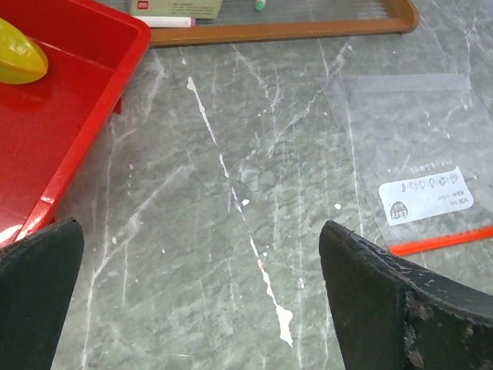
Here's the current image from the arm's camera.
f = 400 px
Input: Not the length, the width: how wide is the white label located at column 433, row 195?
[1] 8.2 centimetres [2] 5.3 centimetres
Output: [2]
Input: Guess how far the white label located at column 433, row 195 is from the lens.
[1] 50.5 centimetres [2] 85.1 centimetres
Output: [1]
